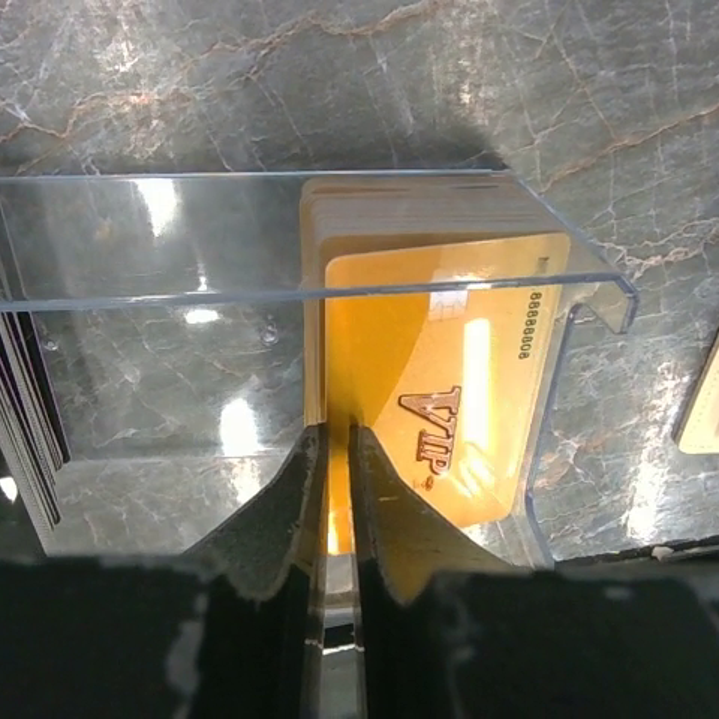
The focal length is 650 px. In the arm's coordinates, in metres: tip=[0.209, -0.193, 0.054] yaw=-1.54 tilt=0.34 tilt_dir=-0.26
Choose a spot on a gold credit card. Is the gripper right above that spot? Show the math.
Gold credit card: at (433, 352)
Where the gripper would land: (331, 381)
Offset right in the picture ≈ 0.023 m
Offset up in the picture ≈ 0.018 m
Picture right, in the arm's axes = (cos(yaw), sin(yaw)) = (cos(-1.54), sin(-1.54)) = (0.031, -1.000)
Picture up, in the arm's axes = (-sin(yaw), cos(yaw)) = (1.000, 0.031)
Move = offset right × picture right + offset up × picture up = 0.023 × (0.031, -1.000) + 0.018 × (1.000, 0.031) = (0.019, -0.022) m
New position = tip + move = (0.209, -0.193) + (0.019, -0.022) = (0.228, -0.215) m
Distance to move = √(0.019² + (-0.022)²) = 0.029 m
Lined up (within 0.02 m)? 0.029 ≥ 0.02, so no
